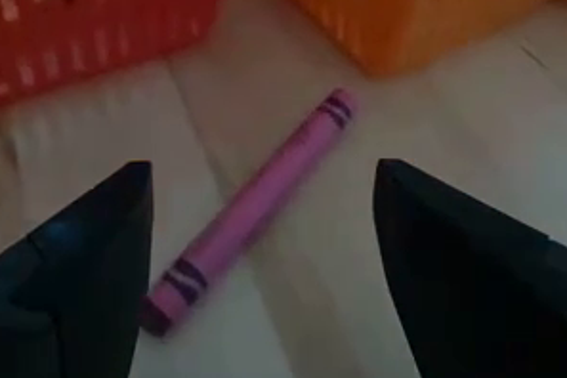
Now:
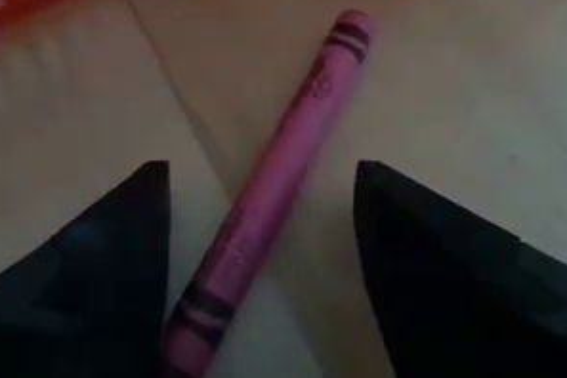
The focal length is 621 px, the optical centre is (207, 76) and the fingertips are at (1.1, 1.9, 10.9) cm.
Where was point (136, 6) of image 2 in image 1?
[178, 76]
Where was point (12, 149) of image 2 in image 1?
[76, 168]
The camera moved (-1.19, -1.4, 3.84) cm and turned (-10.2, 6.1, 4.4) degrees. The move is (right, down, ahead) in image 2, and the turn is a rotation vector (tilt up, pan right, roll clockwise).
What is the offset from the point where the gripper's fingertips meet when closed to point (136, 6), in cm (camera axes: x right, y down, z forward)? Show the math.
Same point in image 1: (178, 76)
Lens distortion: small
With the camera's turn undone = (178, 76) rotated by (10.2, -6.1, -4.4) degrees = (106, -31)
Parallax in y = -31 − 6 = -37 px
Pixels from centre = -31 − 76 = -107 px
Depth = (focal length × move down − pixels from centre × move ahead) / parallax = (621 × (-1.4) − (-107) × 3.84) / (-37) = (-869.4 − (-410.88)) / (-37) = -458.52 / (-37) = 12.4 cm
Right of the camera = (x − centre x) × depth / focal length = (136 − 207) × 12.4 / 621 = -1.4 cm
Down from the camera = (y − centre y) × depth / focal length = (6 − 76) × 12.4 / 621 = -1.4 cm
From the fingertips = (right, down, depth) − fingertips = (-1.4, -1.4, 12.4) − (1.1, 1.9, 10.9) = (-2.5, -3.3, 1.5) cm
Between the fingers? no
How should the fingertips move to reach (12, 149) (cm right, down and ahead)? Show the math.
Same point in image 1: (76, 168)
Lens distortion: small
With the camera's turn undone = (76, 168) rotated by (10.2, -6.1, -4.4) degrees = (10, 70)
Parallax in y = 70 − 149 = -79 px
Pixels from centre = 70 − 76 = -6 px
Depth = (focal length × move down − pixels from centre × move ahead) / parallax = (621 × (-1.4) − (-6) × 3.84) / (-79) = (-869.4 − (-23.04)) / (-79) = -846.36 / (-79) = 10.7 cm
Right of the camera = (x − centre x) × depth / focal length = (12 − 207) × 10.7 / 621 = -3.4 cm
Down from the camera = (y − centre y) × depth / focal length = (149 − 76) × 10.7 / 621 = 1.3 cm
From the fingertips = (right, down, depth) − fingertips = (-3.4, 1.3, 10.7) − (1.1, 1.9, 10.9) = (-4.5, -0.6, -0.2) cm
Between the fingers? maybe
